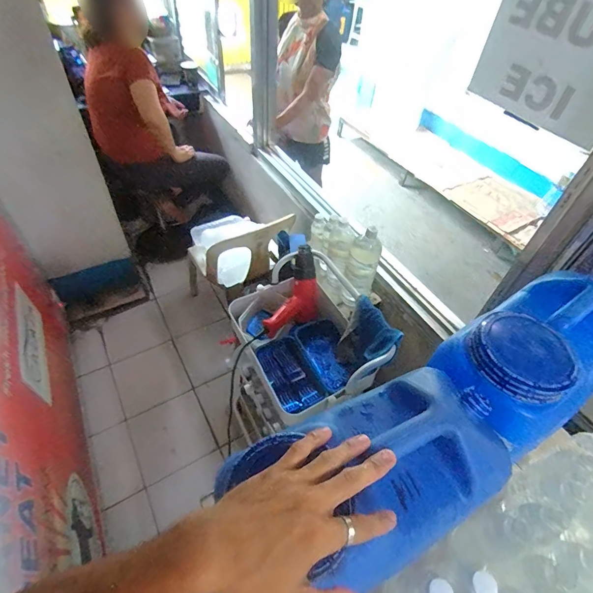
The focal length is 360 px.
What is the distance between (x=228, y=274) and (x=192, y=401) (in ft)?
2.005

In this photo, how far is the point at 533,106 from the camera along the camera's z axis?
2.194 ft

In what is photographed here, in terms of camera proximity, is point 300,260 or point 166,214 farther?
point 166,214

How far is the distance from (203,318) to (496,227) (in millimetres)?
2039

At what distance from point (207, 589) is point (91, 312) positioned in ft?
6.510

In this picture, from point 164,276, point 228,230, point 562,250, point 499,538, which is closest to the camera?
point 499,538

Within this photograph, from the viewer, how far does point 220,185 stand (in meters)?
2.154

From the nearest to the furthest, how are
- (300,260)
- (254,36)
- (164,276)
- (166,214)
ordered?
(300,260), (254,36), (164,276), (166,214)

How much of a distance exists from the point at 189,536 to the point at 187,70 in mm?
2294

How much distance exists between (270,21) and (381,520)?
5.351ft

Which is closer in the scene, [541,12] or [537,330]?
[537,330]

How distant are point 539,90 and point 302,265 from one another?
65.5 cm

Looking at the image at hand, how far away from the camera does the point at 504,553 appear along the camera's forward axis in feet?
1.831

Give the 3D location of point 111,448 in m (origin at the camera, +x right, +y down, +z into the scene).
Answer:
(-0.773, 0.635, 1.524)

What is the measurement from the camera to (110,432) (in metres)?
1.553

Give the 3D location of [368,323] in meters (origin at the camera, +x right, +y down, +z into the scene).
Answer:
(0.191, 0.071, 0.968)

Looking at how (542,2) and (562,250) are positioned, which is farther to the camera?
(562,250)

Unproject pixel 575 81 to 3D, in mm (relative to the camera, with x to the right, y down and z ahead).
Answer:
(460, -355, 602)

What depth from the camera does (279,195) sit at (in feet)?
5.365

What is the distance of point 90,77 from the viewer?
1.594 m

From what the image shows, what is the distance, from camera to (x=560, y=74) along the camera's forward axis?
61.5cm

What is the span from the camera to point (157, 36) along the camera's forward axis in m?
2.035

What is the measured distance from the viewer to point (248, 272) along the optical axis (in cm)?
153.2
